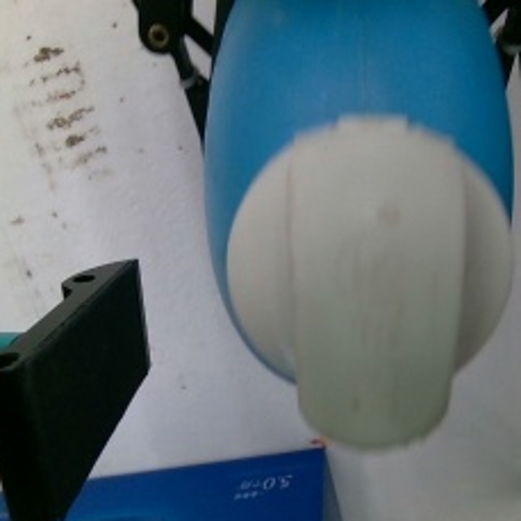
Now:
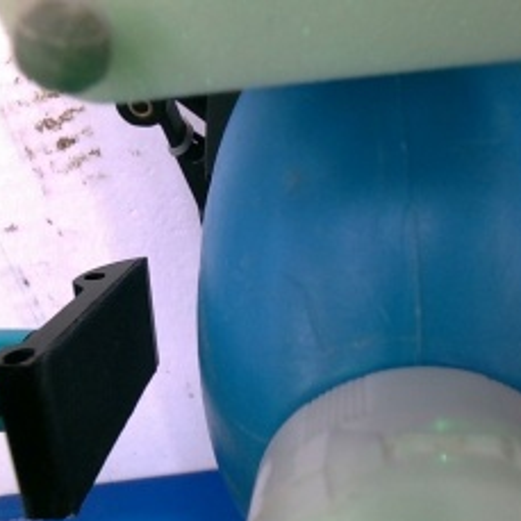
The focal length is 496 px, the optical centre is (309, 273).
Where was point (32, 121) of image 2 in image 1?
[44, 120]
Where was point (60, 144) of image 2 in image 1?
[69, 141]
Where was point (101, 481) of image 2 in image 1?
[91, 478]
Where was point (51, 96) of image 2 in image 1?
[63, 97]
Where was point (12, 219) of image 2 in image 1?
[19, 212]
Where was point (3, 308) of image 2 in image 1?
[4, 299]
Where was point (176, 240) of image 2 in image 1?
[174, 233]
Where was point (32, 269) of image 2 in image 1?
[36, 261]
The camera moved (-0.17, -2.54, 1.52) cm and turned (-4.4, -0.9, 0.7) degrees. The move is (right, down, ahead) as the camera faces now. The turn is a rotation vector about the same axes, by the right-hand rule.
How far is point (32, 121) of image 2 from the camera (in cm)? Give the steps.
Same point in image 1: (44, 120)
Lens distortion: small
With the camera's turn undone = (44, 120) rotated by (4.4, 0.9, -0.7) degrees = (45, 82)
Disparity in y = 82 - 121 = -39 px
Pixels from centre = 82 - 273 = -191 px
Depth = (focal length · move down - pixels from centre · move ahead) / disparity = (496 · (-2.54) - (-191) · 1.52) / (-39) = (-1259.84 - (-290.32)) / (-39) = -969.52 / (-39) = 24.9 cm
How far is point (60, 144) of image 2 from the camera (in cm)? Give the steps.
Same point in image 1: (69, 141)
Lens distortion: small
With the camera's turn undone = (69, 141) rotated by (4.4, 0.9, -0.7) degrees = (71, 103)
Disparity in y = 103 - 144 = -41 px
Pixels from centre = 103 - 273 = -170 px
Depth = (focal length · move down - pixels from centre · move ahead) / disparity = (496 · (-2.54) - (-170) · 1.52) / (-41) = (-1259.84 - (-258.4)) / (-41) = -1001.44 / (-41) = 24.4 cm
